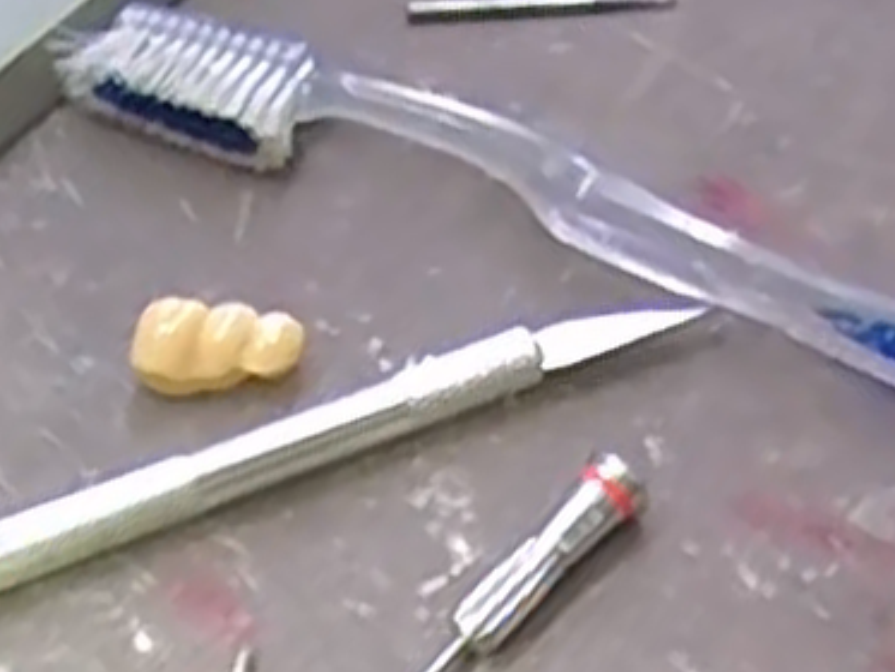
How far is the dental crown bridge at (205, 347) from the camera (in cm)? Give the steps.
Edge pixels: (131, 342), (301, 359)
Real span ≈ 2.3 cm
Apparent span = √((301 − 131)² + (359 − 342)²) = 171 px
Focal length ≈ 1730 px
Distance from the camera = focal length × real span / apparent span = 1730 × 2.3 / 171 = 23.3 cm
